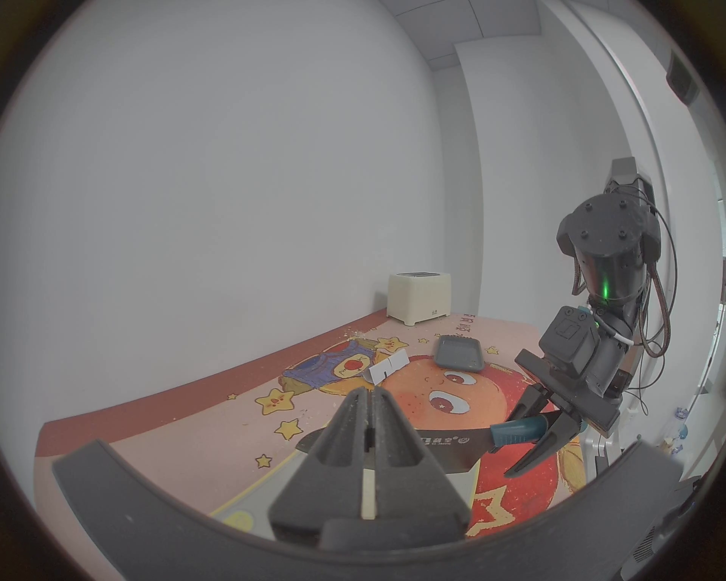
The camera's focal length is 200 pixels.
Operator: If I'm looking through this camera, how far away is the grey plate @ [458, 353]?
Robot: Approximately 43 cm
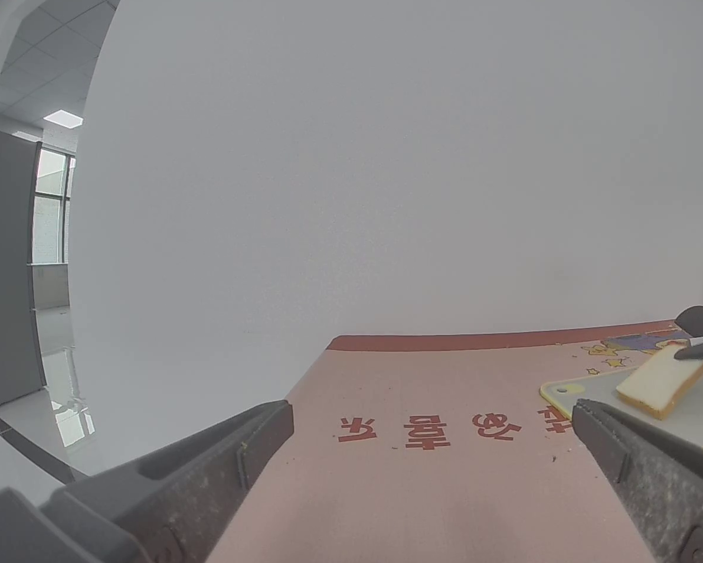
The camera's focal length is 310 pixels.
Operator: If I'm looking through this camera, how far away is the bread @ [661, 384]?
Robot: Approximately 22 cm
